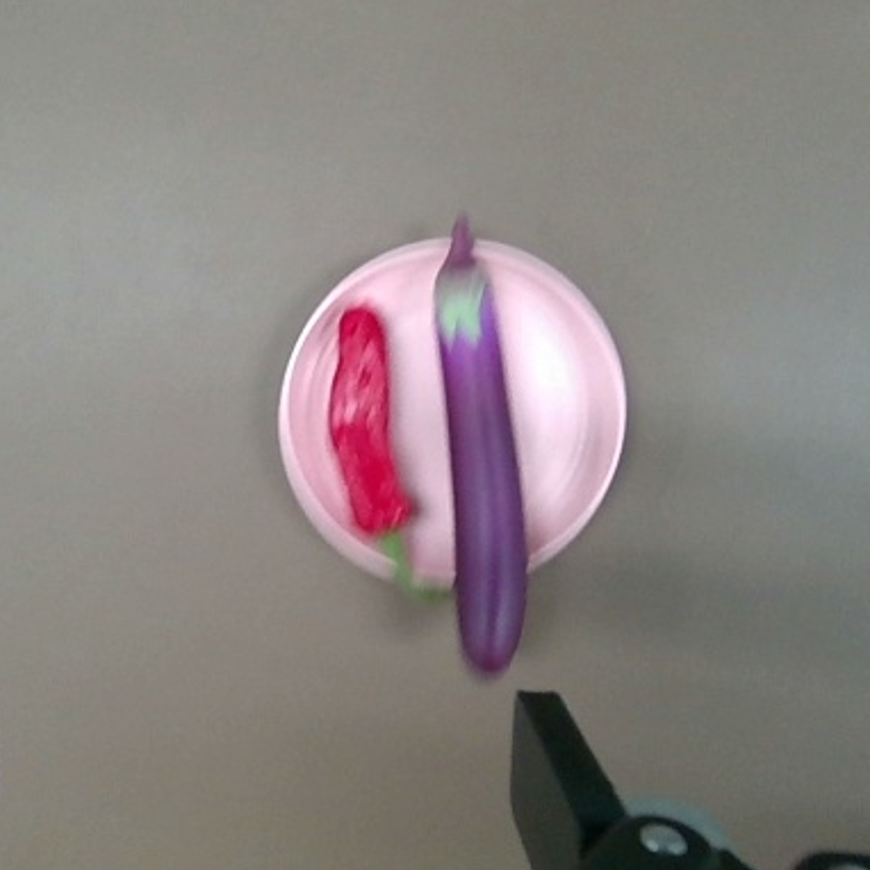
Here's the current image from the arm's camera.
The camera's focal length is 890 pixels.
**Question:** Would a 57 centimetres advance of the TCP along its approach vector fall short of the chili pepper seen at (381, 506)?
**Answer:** Nope.

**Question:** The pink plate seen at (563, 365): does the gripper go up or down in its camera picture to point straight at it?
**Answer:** Direction: up.

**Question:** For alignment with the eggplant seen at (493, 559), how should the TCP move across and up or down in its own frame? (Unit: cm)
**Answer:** Go 10.9 centimetres to the right and 4.7 centimetres down.

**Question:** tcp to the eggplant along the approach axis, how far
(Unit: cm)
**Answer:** 31.3 centimetres forward.

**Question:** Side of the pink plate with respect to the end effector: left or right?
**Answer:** My answer: right.

